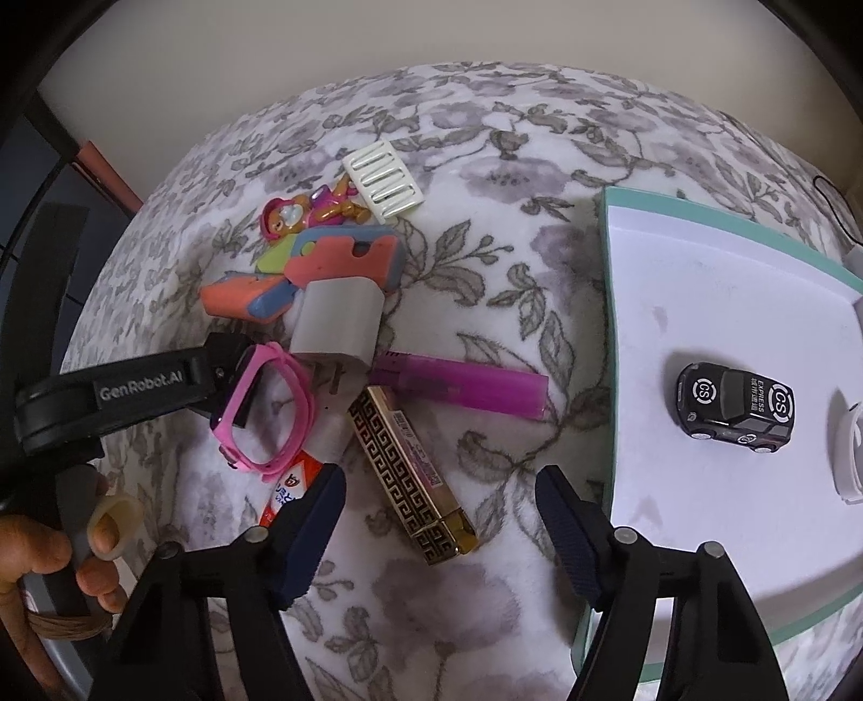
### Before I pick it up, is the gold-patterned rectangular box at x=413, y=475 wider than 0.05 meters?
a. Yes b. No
b. No

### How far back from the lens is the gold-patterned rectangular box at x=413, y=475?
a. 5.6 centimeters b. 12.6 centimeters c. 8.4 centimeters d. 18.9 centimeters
b. 12.6 centimeters

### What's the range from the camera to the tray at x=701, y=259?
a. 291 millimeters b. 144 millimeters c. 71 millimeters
b. 144 millimeters

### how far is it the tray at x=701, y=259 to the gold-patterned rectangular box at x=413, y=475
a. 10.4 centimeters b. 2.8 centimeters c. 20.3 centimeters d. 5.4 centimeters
c. 20.3 centimeters

